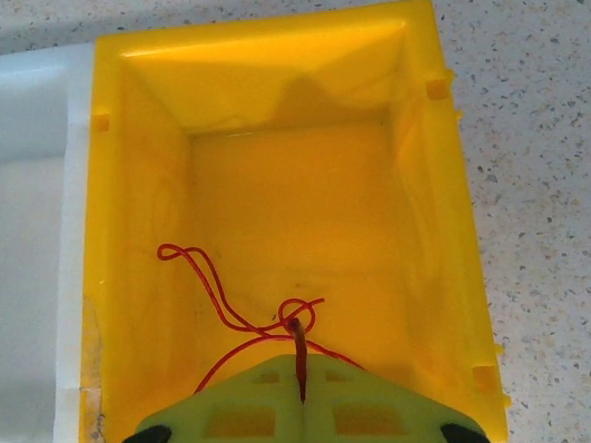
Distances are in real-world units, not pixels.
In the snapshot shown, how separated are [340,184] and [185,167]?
0.247ft

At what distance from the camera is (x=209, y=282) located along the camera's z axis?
20.9 centimetres

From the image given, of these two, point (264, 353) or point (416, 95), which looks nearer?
point (416, 95)

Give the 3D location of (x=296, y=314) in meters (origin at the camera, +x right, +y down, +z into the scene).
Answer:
(0.000, 0.043, 0.202)

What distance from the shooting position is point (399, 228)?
20.2cm

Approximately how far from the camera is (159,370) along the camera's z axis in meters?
0.164

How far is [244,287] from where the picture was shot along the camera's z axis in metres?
0.207

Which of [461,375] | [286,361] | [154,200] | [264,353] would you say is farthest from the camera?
[264,353]

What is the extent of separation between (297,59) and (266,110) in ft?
0.142

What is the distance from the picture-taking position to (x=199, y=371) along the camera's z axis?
0.661 ft

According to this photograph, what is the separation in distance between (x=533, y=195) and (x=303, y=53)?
130 mm

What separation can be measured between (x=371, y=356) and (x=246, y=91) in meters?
0.127

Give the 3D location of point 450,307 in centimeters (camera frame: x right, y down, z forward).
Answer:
(4.6, 2.6, 12.9)

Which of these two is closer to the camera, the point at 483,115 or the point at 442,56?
the point at 442,56

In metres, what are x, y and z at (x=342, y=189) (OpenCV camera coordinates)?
(0.023, -0.015, 0.211)

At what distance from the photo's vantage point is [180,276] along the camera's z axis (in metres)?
0.194

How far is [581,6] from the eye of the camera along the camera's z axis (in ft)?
0.719

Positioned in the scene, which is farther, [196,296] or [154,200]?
[196,296]

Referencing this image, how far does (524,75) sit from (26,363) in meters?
0.289

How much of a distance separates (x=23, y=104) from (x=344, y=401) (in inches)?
7.32

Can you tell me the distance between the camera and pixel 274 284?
20.6cm

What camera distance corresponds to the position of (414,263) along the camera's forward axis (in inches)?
7.12

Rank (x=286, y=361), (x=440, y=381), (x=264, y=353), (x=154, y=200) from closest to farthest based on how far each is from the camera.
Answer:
(x=286, y=361) → (x=440, y=381) → (x=154, y=200) → (x=264, y=353)
